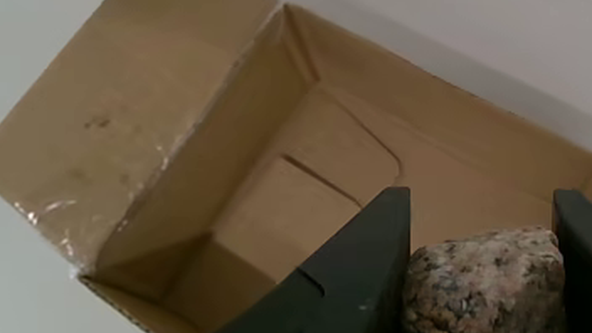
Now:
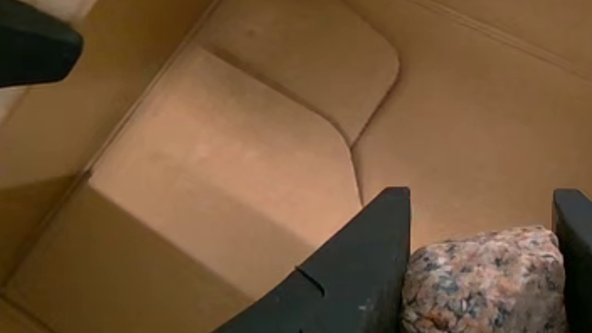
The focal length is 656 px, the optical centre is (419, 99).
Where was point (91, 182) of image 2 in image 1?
[214, 238]
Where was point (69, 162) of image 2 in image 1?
[202, 226]
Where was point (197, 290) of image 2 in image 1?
hidden
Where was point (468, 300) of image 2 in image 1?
moved
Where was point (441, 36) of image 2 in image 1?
[423, 152]
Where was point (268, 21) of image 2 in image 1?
[318, 139]
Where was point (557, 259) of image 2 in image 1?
on the gripper
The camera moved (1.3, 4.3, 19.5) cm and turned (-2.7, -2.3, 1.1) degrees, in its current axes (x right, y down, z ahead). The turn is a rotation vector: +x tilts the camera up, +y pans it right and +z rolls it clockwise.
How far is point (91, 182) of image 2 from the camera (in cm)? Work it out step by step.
In image 1: (214, 238)
Lens distortion: small
Corrected for the turn = (214, 238) rotated by (2.7, 2.3, -1.1) degrees = (247, 208)
Disparity in x = 247 - 91 = 156 px
Pixels from centre = 247 - 419 = -172 px
Depth = (focal length * move right - pixels from centre * move ahead) / disparity = (656 * 1.3 - (-172) * 19.5) / 156 = (852.8 - (-3354)) / 156 = 4206.8 / 156 = 27.0 cm
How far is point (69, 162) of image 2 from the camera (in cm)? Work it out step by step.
In image 1: (202, 226)
Lens distortion: small
Corrected for the turn = (202, 226) rotated by (2.7, 2.3, -1.1) degrees = (235, 197)
Disparity in x = 235 - 69 = 166 px
Pixels from centre = 235 - 419 = -184 px
Depth = (focal length * move right - pixels from centre * move ahead) / disparity = (656 * 1.3 - (-184) * 19.5) / 166 = (852.8 - (-3588)) / 166 = 4440.8 / 166 = 26.8 cm
